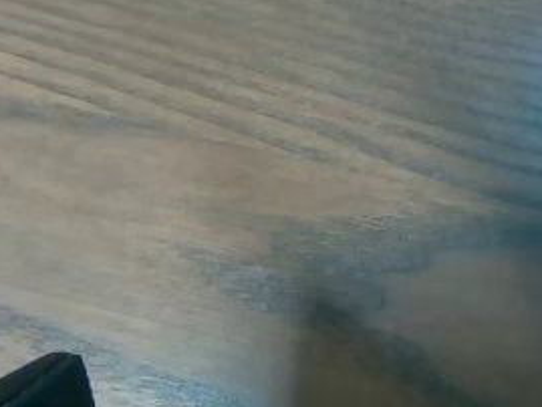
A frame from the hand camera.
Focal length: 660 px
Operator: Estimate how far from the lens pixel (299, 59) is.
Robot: 21.2 centimeters
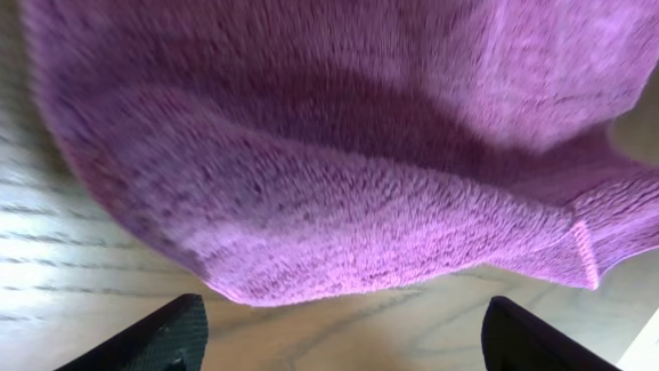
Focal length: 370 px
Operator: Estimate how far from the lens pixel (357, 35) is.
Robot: 11.8 centimeters
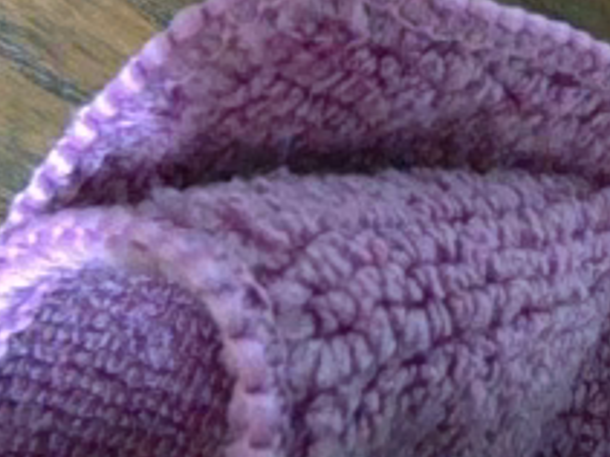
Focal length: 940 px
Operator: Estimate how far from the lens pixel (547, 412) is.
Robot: 8.2 centimeters
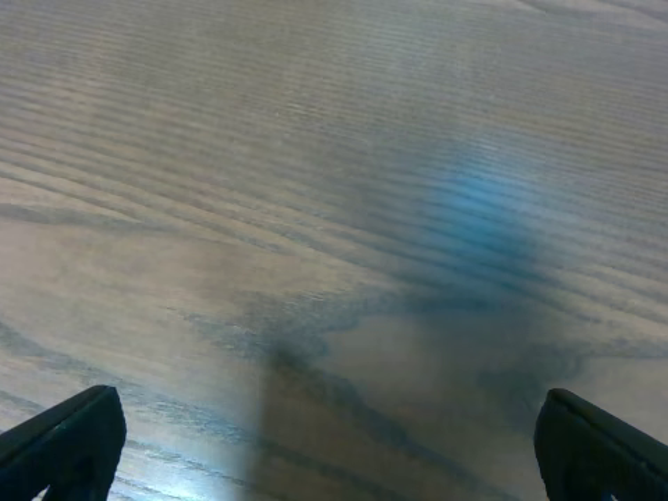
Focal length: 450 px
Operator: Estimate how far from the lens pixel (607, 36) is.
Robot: 25.0 centimeters
